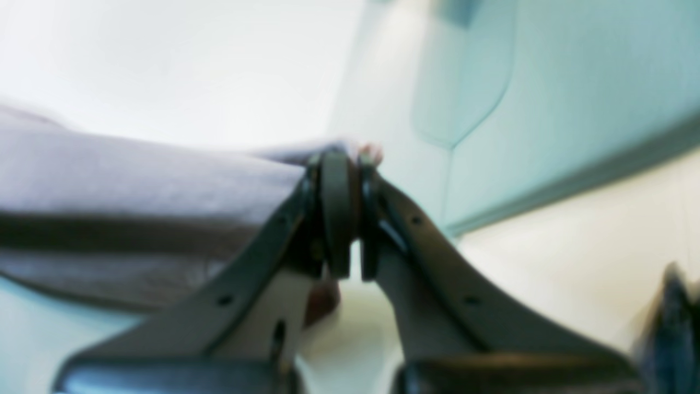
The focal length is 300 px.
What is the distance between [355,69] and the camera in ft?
1.21

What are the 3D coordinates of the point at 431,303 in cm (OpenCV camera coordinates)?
(1.7, 2.3, 6.4)

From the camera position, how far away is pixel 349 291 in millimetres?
290

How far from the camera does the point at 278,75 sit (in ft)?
1.13

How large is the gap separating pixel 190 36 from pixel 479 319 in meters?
0.40

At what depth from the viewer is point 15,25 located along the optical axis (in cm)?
30.3

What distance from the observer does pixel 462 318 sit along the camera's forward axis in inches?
2.09

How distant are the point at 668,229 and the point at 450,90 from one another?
344 millimetres

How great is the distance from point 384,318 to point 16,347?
305 millimetres

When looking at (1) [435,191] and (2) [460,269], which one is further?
(1) [435,191]

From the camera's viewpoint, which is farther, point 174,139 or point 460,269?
point 174,139

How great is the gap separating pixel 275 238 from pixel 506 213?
22.5cm

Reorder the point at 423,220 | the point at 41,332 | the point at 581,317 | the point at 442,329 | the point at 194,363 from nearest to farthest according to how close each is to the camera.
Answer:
the point at 194,363
the point at 442,329
the point at 423,220
the point at 41,332
the point at 581,317

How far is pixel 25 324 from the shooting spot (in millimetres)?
237

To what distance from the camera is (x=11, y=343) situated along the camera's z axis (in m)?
0.23

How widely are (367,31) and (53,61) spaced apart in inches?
13.67

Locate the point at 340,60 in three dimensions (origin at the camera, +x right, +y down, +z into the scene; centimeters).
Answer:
(-1.2, -16.9, 36.9)

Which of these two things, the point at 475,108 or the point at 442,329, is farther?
the point at 475,108

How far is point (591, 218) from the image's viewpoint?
0.37 meters

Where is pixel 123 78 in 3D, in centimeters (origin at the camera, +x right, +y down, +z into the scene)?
(-23.5, -12.3, 30.8)

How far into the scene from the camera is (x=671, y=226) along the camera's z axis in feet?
1.29

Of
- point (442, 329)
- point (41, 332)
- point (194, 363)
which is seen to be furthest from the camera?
point (41, 332)

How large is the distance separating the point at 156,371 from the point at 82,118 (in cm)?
36.0
